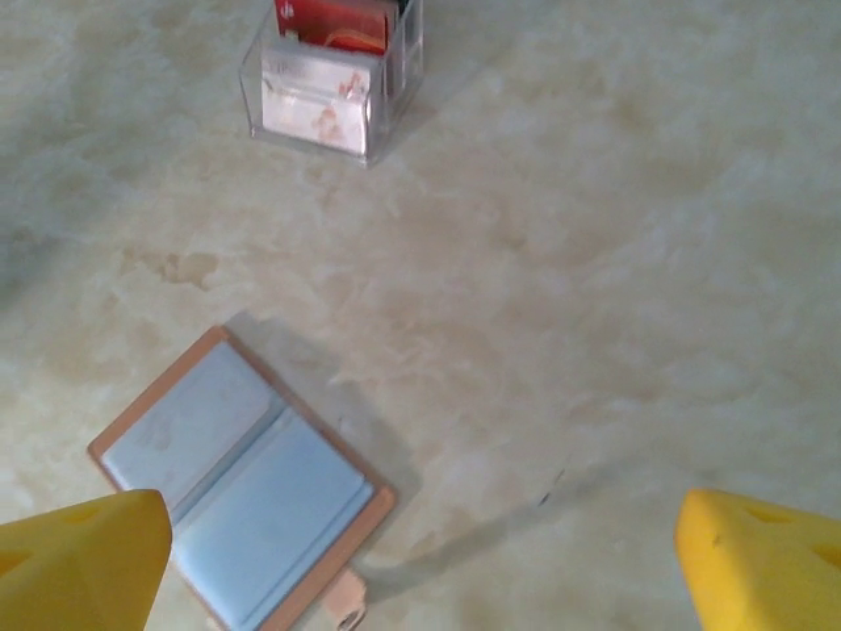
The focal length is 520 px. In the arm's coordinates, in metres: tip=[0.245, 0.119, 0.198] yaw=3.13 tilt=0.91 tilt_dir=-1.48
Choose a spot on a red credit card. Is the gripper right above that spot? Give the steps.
Red credit card: pixel (346, 25)
Where the gripper would land: (468, 551)
Offset right in the picture ≈ -0.064 m
Offset up in the picture ≈ 0.316 m
Picture right, in the arm's axes = (cos(yaw), sin(yaw)) = (cos(3.13), sin(3.13)) = (-1.000, 0.012)
Picture up, in the arm's axes = (-sin(yaw), cos(yaw)) = (-0.012, -1.000)
Move = offset right × picture right + offset up × picture up = -0.064 × (-1.000, 0.012) + 0.316 × (-0.012, -1.000) = (0.060, -0.317) m
Goal = tip + move = (0.245, 0.119) + (0.060, -0.317) = (0.305, -0.198) m
Length of the move = √(0.060² + (-0.317)²) = 0.323 m
Lined up (within 0.02 m)? 0.323 ≥ 0.02, so no
